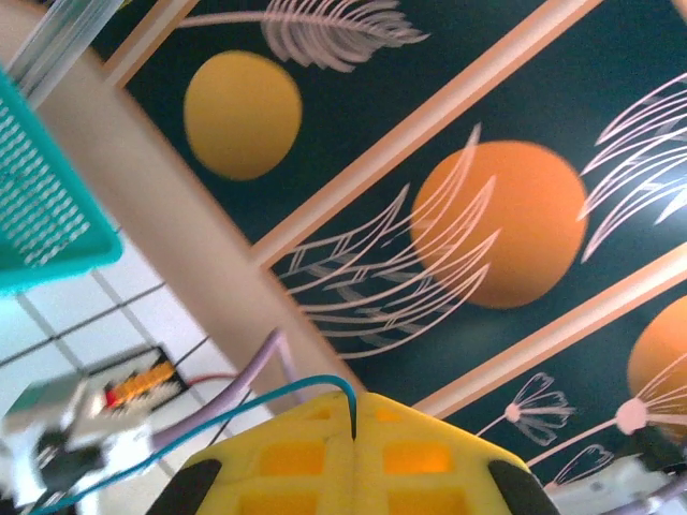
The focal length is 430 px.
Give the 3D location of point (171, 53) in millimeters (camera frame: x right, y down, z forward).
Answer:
(-247, -300, 610)

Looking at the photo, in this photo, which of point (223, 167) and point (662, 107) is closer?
point (662, 107)

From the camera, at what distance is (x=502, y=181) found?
1.855ft

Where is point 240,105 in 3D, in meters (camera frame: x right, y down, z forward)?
(-0.145, -0.222, 0.610)

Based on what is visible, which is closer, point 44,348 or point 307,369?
point 44,348

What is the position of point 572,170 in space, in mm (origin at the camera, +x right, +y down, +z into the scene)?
(299, -116, 545)

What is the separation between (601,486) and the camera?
26.4 centimetres

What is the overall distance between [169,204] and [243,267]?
0.152 meters

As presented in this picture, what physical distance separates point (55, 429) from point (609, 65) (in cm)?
63.4

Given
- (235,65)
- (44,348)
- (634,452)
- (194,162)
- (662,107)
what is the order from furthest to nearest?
(194,162) > (235,65) > (662,107) > (44,348) > (634,452)

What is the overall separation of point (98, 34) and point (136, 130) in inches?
5.69

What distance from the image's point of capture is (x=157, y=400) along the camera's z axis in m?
0.466

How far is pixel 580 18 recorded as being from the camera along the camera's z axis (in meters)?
0.504

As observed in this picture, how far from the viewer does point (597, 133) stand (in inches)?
20.85

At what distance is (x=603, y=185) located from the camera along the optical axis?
0.543 metres

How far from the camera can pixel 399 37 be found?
54.8cm

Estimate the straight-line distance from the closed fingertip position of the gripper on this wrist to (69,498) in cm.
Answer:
15.1

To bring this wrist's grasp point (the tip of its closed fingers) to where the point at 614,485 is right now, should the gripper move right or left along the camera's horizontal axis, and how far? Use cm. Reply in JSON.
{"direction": "right", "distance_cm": 16.9}

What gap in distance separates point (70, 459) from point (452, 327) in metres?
0.532

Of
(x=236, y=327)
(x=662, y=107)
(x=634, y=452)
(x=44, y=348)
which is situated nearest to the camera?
(x=634, y=452)

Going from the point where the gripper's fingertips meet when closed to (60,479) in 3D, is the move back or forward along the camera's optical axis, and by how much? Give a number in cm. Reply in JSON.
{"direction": "forward", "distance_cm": 7.3}

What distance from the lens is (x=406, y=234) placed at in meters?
0.607

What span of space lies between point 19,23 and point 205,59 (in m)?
0.248

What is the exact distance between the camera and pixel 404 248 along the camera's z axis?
24.08 inches

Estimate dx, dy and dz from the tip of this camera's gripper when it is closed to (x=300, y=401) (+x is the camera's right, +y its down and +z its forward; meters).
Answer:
(-0.069, 0.198, 0.601)

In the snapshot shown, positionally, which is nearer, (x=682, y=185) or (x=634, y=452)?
(x=634, y=452)

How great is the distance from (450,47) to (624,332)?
0.451 meters
